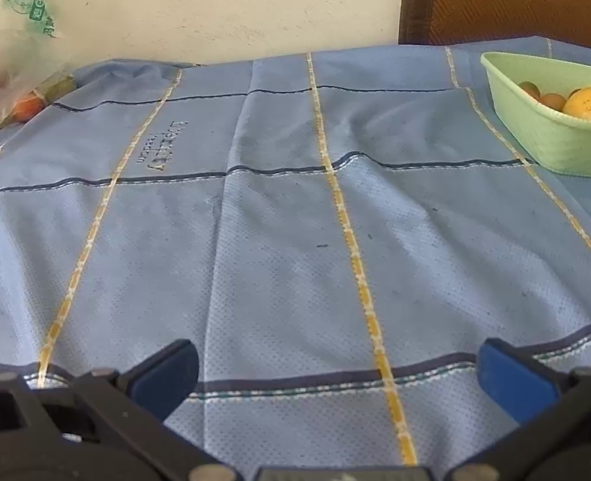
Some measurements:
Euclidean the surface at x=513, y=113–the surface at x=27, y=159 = 41.5 cm.
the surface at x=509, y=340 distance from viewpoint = 18.4 cm.
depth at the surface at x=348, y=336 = 19.3 cm.
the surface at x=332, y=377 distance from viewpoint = 17.8 cm.
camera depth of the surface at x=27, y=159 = 33.9 cm.
